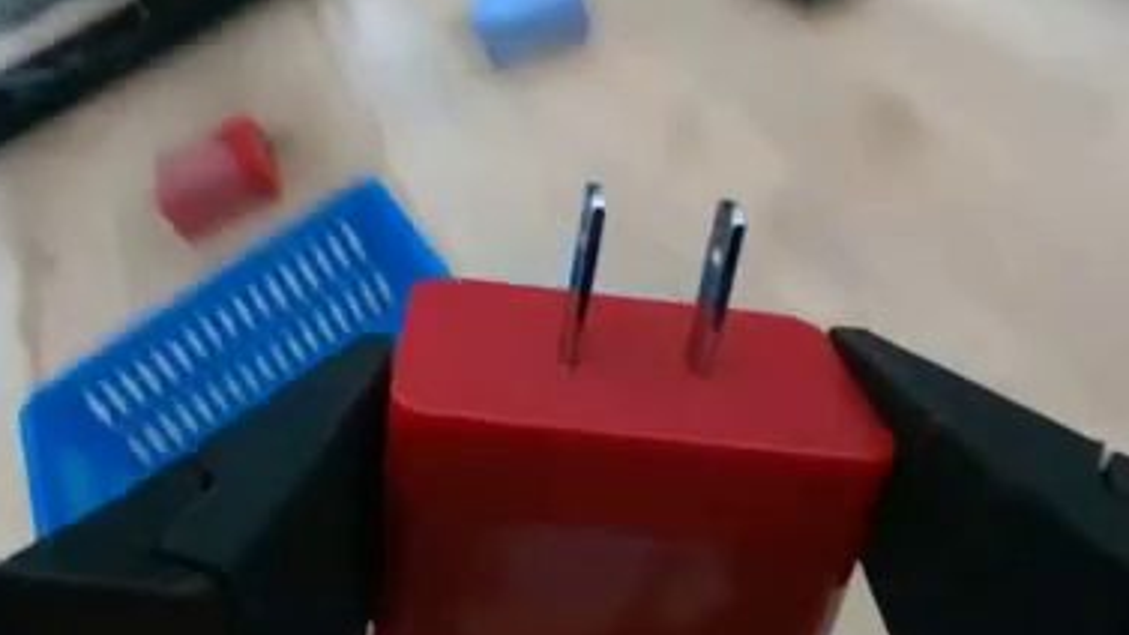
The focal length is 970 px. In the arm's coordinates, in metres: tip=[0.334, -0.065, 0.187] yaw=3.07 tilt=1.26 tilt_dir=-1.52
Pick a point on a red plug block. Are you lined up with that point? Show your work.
Red plug block: at (633, 468)
Going straight down, the gripper lands at: (606, 371)
Error right in the image ~ 0.005 m
Error up in the image ~ -0.024 m
Image right, in the arm's axes = (cos(yaw), sin(yaw)) = (cos(3.07), sin(3.07)) = (-0.997, 0.072)
Image up, in the arm's axes = (-sin(yaw), cos(yaw)) = (-0.072, -0.997)
Move = error right * image right + error up * image up = 0.005 * (-0.997, 0.072) + (-0.024) * (-0.072, -0.997) = (-0.003, 0.024) m
Target = tip + move = (0.334, -0.065) + (-0.003, 0.024) = (0.331, -0.041) m
Distance to move = sqrt((-0.003)**2 + 0.024**2) = 0.024 m
Lined up (within 0.02 m)? 0.024 >= 0.02, so no
